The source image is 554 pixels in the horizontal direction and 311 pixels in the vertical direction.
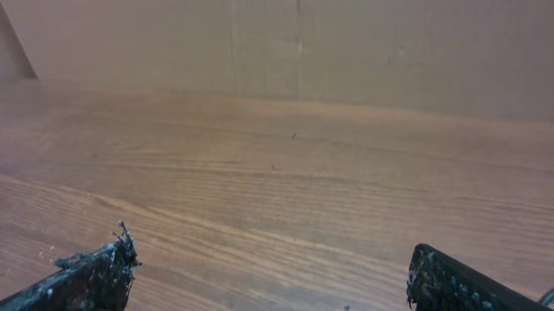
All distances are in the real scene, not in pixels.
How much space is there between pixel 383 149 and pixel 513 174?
0.555 ft

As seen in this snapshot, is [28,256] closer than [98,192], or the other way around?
[28,256]

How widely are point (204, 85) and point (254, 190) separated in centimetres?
40.7

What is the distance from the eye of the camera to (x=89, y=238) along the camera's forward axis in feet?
1.04

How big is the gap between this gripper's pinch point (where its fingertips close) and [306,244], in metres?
0.21

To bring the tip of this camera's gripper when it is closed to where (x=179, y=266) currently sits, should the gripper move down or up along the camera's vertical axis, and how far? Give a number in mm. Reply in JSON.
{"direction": "down", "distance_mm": 79}

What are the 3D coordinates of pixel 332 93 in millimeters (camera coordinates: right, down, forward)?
(124, -129, 597)

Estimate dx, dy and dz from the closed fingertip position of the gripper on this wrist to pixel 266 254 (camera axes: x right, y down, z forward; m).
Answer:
(-0.008, 0.069, 0.194)

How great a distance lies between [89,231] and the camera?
0.33m

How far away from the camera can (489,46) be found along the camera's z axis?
0.47 m

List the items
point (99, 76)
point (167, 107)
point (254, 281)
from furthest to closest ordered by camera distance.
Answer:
point (99, 76), point (167, 107), point (254, 281)

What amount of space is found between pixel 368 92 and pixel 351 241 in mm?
368

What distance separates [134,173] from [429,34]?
0.54 meters

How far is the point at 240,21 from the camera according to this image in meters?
0.58

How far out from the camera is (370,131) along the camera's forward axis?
0.49m

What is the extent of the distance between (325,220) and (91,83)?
80.5cm

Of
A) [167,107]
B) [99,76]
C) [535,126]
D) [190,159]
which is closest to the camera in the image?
[190,159]

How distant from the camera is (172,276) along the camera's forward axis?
0.891 feet

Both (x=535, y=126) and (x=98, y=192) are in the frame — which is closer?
(x=98, y=192)

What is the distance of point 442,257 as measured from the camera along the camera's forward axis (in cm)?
8.1

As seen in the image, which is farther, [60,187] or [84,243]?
[60,187]

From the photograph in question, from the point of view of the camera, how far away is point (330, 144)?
1.524 ft

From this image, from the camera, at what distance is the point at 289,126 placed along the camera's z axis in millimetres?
525

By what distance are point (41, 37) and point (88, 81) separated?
163mm

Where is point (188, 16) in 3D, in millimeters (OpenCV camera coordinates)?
(-188, -301, 610)

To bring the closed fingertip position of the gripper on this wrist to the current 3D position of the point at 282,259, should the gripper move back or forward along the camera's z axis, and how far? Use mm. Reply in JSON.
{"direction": "forward", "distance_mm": 188}

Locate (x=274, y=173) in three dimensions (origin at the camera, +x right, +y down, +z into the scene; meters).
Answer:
(0.001, 0.028, 0.406)
